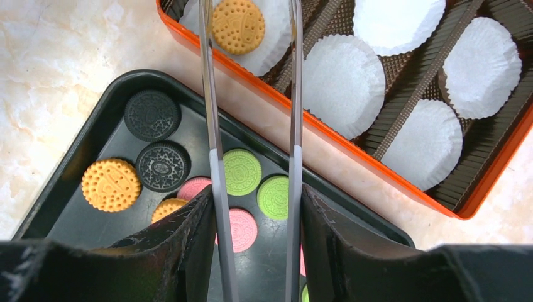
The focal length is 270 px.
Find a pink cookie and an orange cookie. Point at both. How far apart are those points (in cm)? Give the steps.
Pink cookie: at (243, 223), depth: about 26.8 cm
Orange cookie: at (110, 180), depth: about 23.8 cm
Gap in the image plane: about 12.3 cm
Depth gap = 26.8 - 23.8 = 3.0 cm
Straight-line distance = sqrt(gap in the image plane^2 + depth gap^2) = sqrt(12.3^2 + 3.0^2) = 12.7 cm
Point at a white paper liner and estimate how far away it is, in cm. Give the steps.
Location: (482, 67)
Edge pixels: (456, 110), (507, 31)
Size in the image = sqrt((507 - 456)^2 + (110 - 31)^2) = 94 px
Physical size: about 9.4 cm
Depth = focal length * physical size / size in the image = 270 * 9.4 / 94 = 27.0 cm
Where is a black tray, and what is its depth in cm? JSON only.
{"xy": [61, 219], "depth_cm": 24.7}
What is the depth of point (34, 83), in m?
0.229
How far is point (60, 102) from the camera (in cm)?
23.4
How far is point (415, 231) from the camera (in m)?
0.309
